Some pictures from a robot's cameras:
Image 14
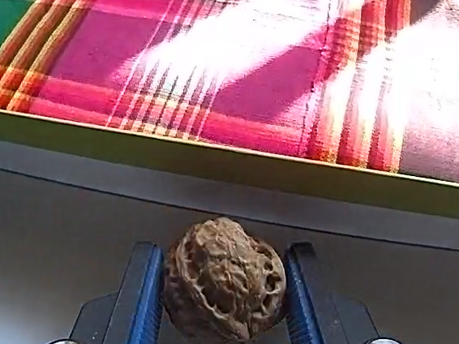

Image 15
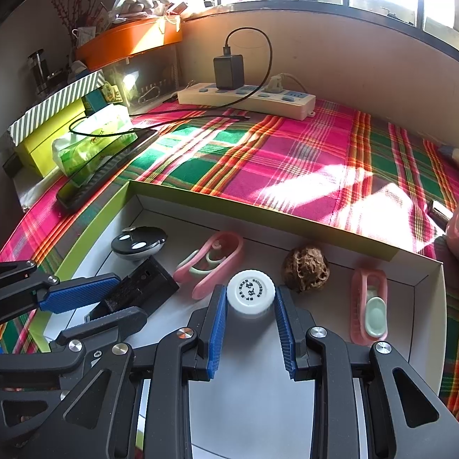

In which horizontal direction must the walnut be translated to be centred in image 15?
left
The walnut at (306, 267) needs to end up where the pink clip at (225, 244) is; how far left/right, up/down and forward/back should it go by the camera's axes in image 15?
0.045 metres to the left, 0.011 metres up and 0.024 metres forward
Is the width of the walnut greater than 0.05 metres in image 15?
nope
